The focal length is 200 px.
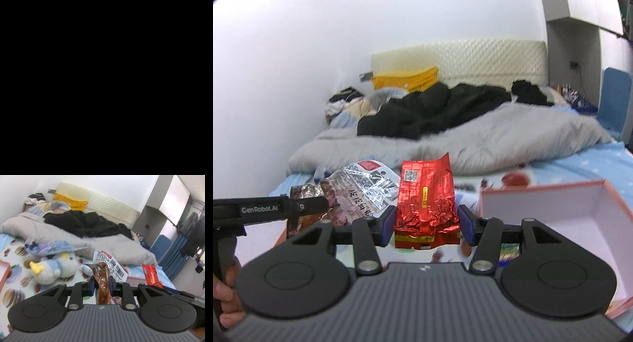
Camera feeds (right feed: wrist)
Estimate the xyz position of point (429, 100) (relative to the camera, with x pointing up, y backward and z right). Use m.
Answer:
(0.295, -0.876, 0.015)

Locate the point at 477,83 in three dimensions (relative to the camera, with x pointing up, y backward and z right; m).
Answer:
(0.766, -1.732, 0.495)

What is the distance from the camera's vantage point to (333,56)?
5.795ft

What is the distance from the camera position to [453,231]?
0.432 ft

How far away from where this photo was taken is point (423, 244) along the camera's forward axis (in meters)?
0.129

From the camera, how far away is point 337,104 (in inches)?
67.42

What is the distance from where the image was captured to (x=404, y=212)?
0.458ft

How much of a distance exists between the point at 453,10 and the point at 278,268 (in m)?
2.115

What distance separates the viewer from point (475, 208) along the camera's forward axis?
44.5 centimetres

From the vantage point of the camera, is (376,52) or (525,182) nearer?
(525,182)

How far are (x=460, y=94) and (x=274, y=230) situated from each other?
0.984m

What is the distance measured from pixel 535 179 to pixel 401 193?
0.543 m

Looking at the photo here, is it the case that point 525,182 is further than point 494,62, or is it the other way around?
point 494,62

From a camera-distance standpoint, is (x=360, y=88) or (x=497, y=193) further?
(x=360, y=88)

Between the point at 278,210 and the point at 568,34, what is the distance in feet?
7.752

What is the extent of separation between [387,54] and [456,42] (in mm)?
698

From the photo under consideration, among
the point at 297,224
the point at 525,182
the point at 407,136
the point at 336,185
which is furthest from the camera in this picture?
the point at 407,136

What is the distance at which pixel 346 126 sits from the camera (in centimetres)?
124.3

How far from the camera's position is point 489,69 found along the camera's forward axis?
1.650 m

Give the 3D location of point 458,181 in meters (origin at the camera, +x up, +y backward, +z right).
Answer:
(-0.058, -0.613, 0.102)

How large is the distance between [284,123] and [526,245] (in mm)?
1673

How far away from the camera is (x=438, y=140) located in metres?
0.687

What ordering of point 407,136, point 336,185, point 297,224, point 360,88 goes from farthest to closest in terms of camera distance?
point 360,88
point 407,136
point 336,185
point 297,224
